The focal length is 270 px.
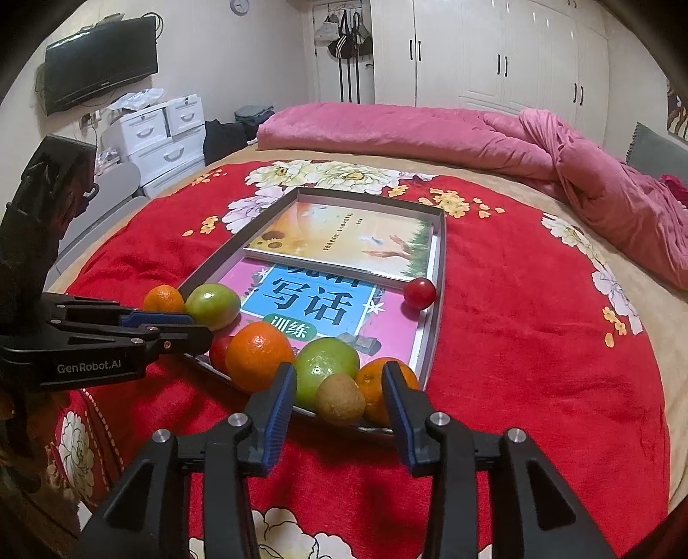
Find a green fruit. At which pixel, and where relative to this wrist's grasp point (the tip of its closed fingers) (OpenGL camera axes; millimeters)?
(329,370), offset (-8, -5, -25)

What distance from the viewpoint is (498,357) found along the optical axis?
189mm

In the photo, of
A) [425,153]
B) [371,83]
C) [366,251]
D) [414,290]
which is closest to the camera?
[414,290]

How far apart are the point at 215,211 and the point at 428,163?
0.53m

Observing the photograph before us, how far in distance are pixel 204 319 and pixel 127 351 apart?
0.11 metres

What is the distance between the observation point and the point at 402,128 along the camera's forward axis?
0.60m

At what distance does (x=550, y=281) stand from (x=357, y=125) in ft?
2.17

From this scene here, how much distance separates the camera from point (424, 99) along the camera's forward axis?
1.86 meters

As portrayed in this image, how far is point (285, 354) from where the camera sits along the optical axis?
13.9 centimetres

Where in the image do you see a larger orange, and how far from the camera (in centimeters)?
[258, 355], 13.3 centimeters

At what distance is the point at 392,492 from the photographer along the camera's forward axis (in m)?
0.13

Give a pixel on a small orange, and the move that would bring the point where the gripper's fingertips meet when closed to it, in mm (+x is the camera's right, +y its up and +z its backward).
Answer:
(374, 387), offset (17, -11, -10)

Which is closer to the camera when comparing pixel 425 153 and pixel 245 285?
pixel 245 285

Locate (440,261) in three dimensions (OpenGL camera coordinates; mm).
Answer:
(104, 41, -261)

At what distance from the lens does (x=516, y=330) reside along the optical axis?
205 mm

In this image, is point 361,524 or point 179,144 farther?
point 179,144

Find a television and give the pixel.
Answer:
[99,60]

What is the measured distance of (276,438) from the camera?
0.08m

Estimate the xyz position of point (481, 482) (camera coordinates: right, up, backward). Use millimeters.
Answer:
(90, -117, -123)

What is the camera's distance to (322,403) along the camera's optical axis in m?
0.13

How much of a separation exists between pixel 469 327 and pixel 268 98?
2938 millimetres
